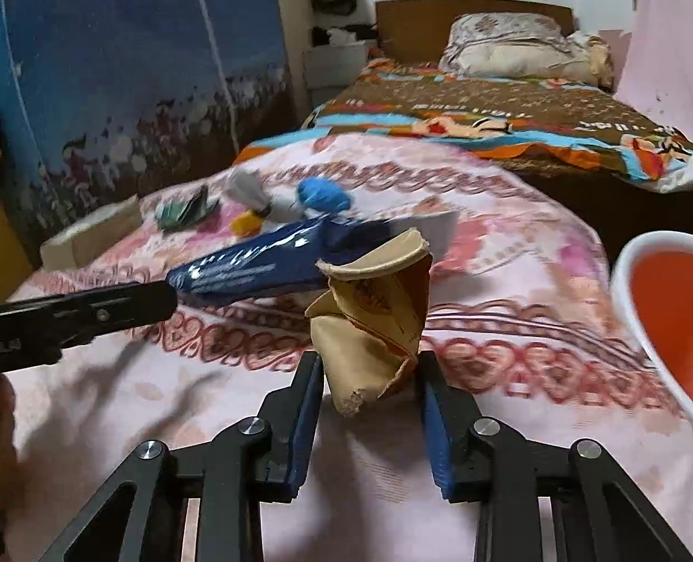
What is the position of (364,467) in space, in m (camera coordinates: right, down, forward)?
(0.005, 0.062, 0.103)

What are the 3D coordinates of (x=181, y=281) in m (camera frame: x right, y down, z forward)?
(-0.084, 0.000, 0.162)

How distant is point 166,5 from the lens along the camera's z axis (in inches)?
29.43

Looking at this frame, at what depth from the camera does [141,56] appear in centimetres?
73.4

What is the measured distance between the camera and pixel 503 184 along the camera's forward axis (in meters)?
0.260

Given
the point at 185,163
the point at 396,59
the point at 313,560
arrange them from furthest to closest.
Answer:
the point at 396,59 > the point at 185,163 > the point at 313,560

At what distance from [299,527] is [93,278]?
279 mm

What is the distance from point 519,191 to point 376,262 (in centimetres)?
21.1

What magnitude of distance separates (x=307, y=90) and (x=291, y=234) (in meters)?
2.198

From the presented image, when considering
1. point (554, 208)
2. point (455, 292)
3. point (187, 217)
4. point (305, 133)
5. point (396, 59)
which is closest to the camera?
point (455, 292)

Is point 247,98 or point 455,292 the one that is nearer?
point 455,292

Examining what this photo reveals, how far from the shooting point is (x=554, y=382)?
0.109 meters

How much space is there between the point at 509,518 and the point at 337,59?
230.8 centimetres

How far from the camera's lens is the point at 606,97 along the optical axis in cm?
111.9

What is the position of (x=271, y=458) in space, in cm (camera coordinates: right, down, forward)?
(-1.8, 4.2, 7.3)

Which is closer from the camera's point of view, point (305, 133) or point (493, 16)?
point (305, 133)

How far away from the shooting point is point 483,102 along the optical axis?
103.4 cm

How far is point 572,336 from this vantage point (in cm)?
12.8

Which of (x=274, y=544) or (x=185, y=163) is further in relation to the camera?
(x=185, y=163)

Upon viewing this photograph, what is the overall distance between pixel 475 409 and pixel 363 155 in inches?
10.84

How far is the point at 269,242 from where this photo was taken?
15.7cm

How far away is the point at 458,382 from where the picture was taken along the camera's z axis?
118mm

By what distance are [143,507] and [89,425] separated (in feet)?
0.462
